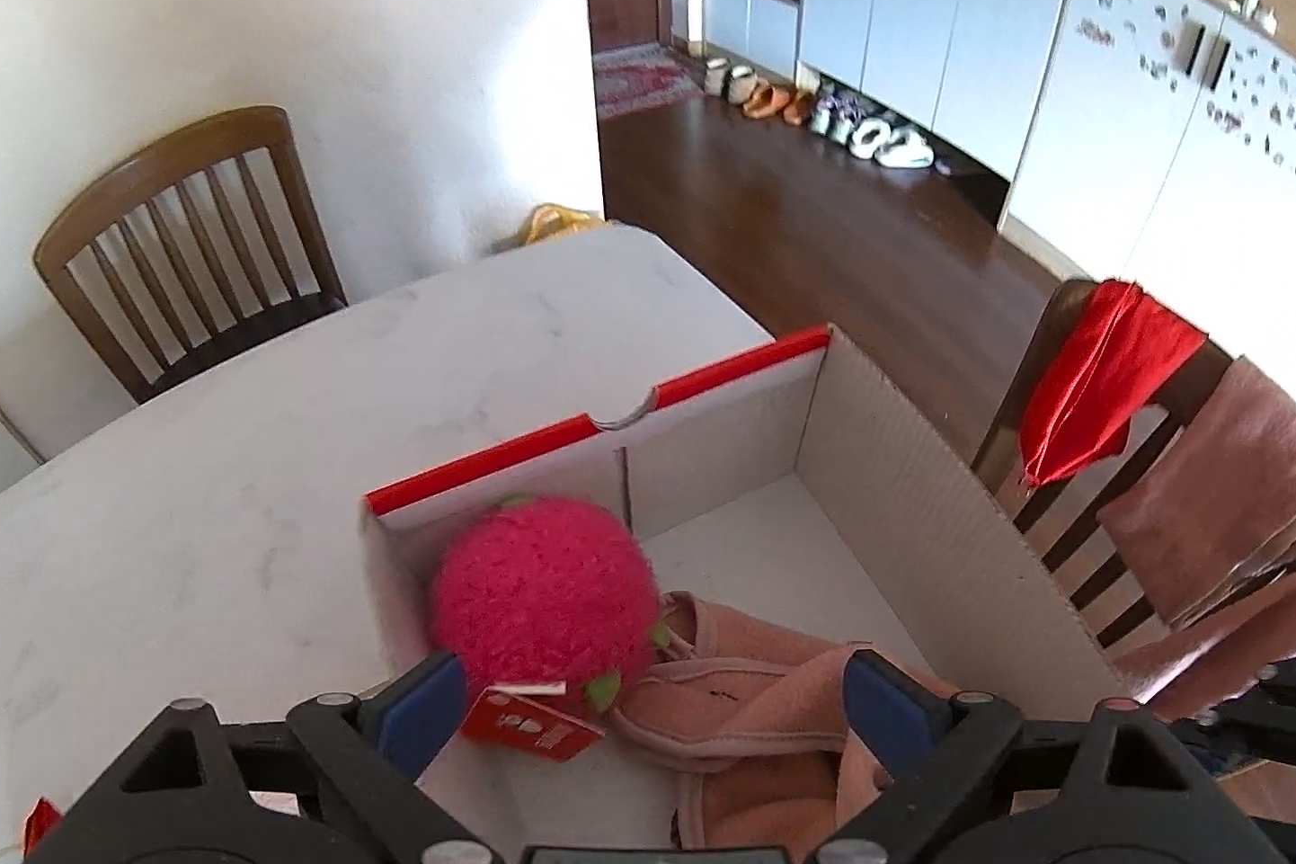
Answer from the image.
If this photo were cropped to just its left half, would most of the red cloth at pixel (1103,387) survive the crop?
Answer:
No
Should the operator aim the camera further left or right to frame the cardboard box at pixel (933,476) in the middle?
Answer:
Right
After a horizontal flip of this frame, like a selfie preview, where would the pink towel at pixel (1238,512) appear: right or left?
Answer:
Left
